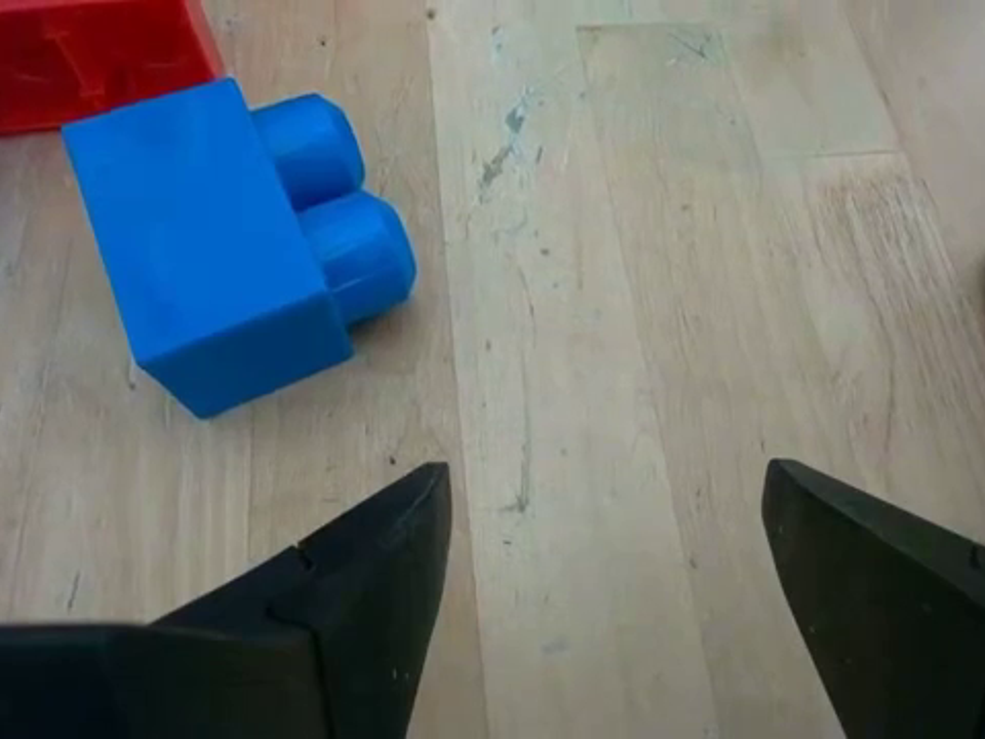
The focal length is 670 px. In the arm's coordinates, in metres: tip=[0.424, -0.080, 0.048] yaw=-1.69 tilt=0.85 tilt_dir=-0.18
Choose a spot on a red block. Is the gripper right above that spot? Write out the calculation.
Red block: pixel (33, 62)
Spot straight below the gripper: (576, 545)
Offset right in the image ≈ -0.136 m
Offset up in the image ≈ 0.110 m
Image right, in the arm's axes = (cos(yaw), sin(yaw)) = (cos(-1.69), sin(-1.69)) = (-0.119, -0.993)
Image up, in the arm's axes = (-sin(yaw), cos(yaw)) = (0.993, -0.119)
Move = offset right · image right + offset up · image up = -0.136 · (-0.119, -0.993) + 0.110 · (0.993, -0.119) = (0.125, 0.122) m
New position = tip + move = (0.424, -0.080) + (0.125, 0.122) = (0.549, 0.042) m
Distance to move = √(0.125² + 0.122²) = 0.175 m
Lined up (within 0.02 m)? 0.175 ≥ 0.02, so no
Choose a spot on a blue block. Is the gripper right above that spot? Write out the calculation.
Blue block: pixel (257, 255)
Spot straight below the gripper: (576, 545)
Offset right in the image ≈ -0.067 m
Offset up in the image ≈ 0.048 m
Image right, in the arm's axes = (cos(yaw), sin(yaw)) = (cos(-1.69), sin(-1.69)) = (-0.119, -0.993)
Image up, in the arm's axes = (-sin(yaw), cos(yaw)) = (0.993, -0.119)
Move = offset right · image right + offset up · image up = -0.067 · (-0.119, -0.993) + 0.048 · (0.993, -0.119) = (0.056, 0.061) m
New position = tip + move = (0.424, -0.080) + (0.056, 0.061) = (0.480, -0.019) m
Distance to move = √(0.056² + 0.061²) = 0.083 m
Lined up (within 0.02 m)? 0.083 ≥ 0.02, so no
